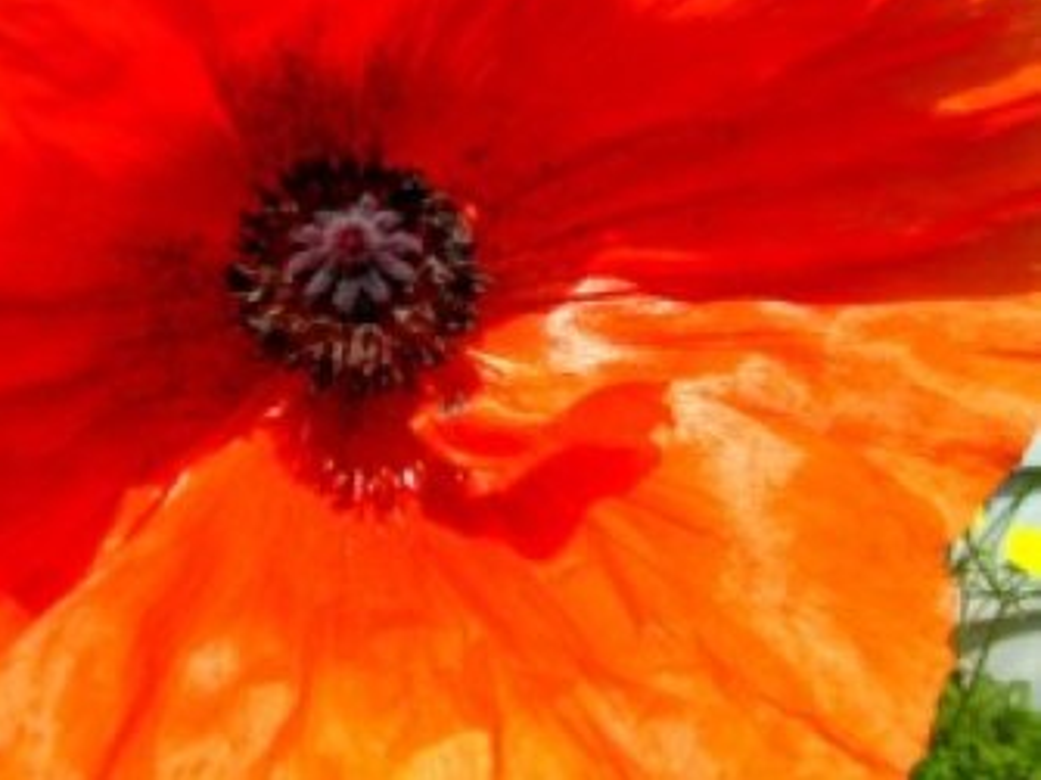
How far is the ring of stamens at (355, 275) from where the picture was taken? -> 14.7 in.
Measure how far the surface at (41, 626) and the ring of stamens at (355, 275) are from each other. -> 2.0 in.
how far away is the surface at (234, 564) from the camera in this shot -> 14.3 in.
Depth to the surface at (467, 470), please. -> 14.7 in.
